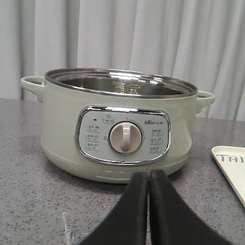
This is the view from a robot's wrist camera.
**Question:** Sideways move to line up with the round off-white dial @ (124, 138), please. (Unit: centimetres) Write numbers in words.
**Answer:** left two centimetres

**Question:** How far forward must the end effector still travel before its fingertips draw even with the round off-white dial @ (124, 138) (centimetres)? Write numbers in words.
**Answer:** nineteen centimetres

